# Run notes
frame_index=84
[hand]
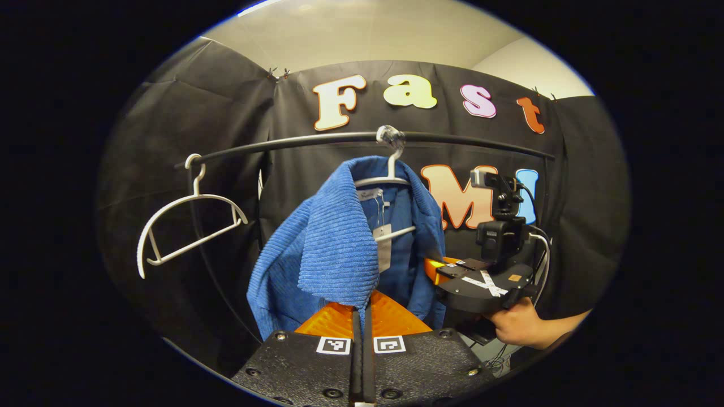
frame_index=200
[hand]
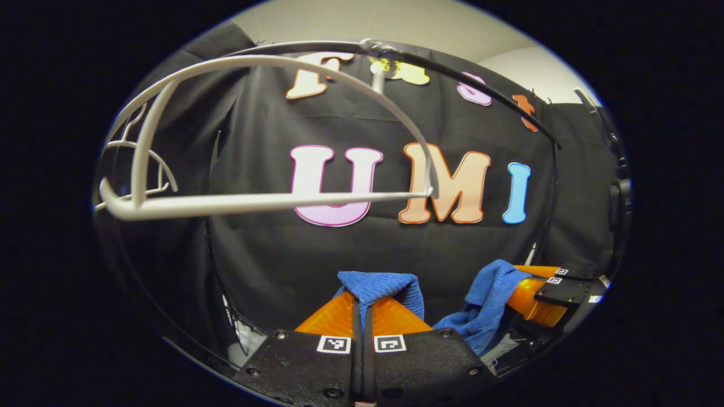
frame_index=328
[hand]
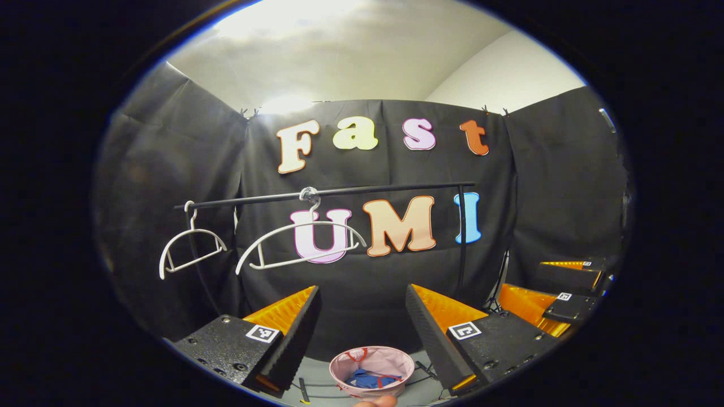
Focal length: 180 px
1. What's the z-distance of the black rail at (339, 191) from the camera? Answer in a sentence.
The camera sees the black rail at (339, 191) at a depth of 40.1 cm.
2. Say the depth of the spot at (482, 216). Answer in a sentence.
In this image, the depth of the spot at (482, 216) is roughly 77.4 cm.
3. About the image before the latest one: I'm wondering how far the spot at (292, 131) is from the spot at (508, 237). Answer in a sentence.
In the real scene, the spot at (508, 237) and the spot at (292, 131) are separated by 92.8 cm, point to point.
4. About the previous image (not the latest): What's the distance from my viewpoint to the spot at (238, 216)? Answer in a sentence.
The depth of the spot at (238, 216) is 53.1 cm.
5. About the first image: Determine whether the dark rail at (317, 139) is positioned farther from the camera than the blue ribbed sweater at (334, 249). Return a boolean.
True
